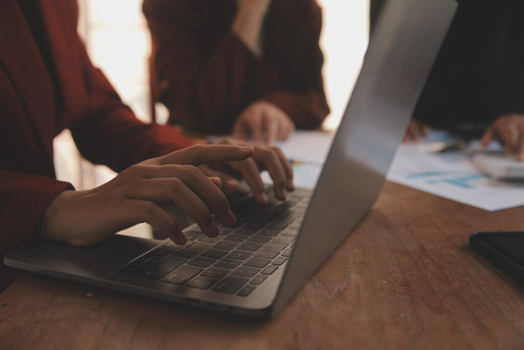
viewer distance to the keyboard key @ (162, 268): 448 millimeters
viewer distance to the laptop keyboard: 489 millimeters
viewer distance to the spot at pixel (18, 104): 642 millimeters
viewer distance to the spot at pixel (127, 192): 488 millimeters
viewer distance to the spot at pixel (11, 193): 505 millimeters
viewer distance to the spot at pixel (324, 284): 454 millimeters
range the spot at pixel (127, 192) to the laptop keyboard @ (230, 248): 100 millimeters
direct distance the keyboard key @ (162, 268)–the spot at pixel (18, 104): 317 millimeters
